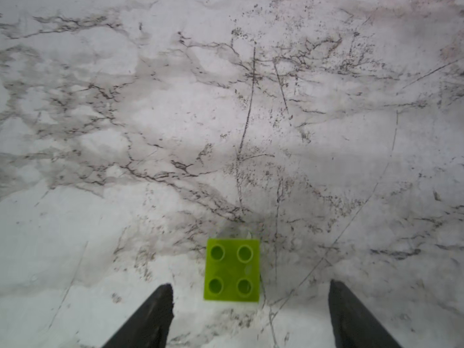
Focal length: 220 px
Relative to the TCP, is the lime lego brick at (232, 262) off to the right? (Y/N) N.
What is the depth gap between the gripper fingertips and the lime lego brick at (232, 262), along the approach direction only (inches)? Close to 1.1 inches.
